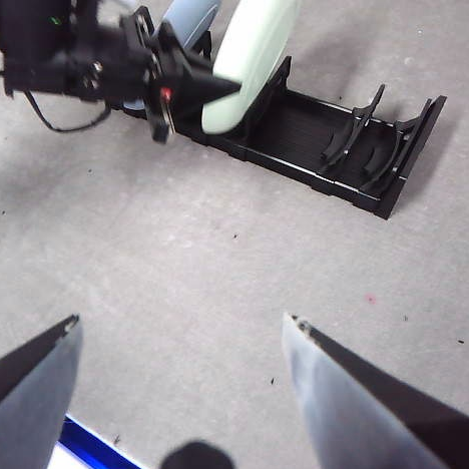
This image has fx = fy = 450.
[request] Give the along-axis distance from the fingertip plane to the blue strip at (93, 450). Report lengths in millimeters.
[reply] 226
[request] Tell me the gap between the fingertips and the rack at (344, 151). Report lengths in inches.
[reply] 17
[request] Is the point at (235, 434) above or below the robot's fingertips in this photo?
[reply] below
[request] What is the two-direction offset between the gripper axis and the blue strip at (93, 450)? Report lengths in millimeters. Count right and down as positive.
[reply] [-96, 284]
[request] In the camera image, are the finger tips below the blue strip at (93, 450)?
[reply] no
